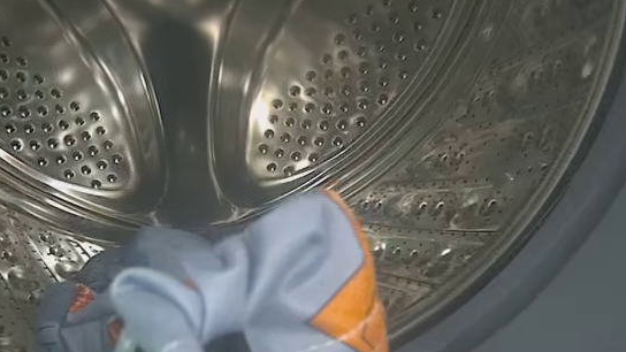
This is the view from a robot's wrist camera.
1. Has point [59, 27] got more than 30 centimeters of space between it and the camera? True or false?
true
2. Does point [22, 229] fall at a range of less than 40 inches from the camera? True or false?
true
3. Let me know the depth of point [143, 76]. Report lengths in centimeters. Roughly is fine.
Roughly 46 centimeters from the viewpoint.
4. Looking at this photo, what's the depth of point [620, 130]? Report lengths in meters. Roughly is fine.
Roughly 0.19 meters.
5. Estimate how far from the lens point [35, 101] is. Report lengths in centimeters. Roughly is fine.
46 centimeters from the camera.
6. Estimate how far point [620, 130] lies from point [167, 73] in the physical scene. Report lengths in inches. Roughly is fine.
I get 14 inches.
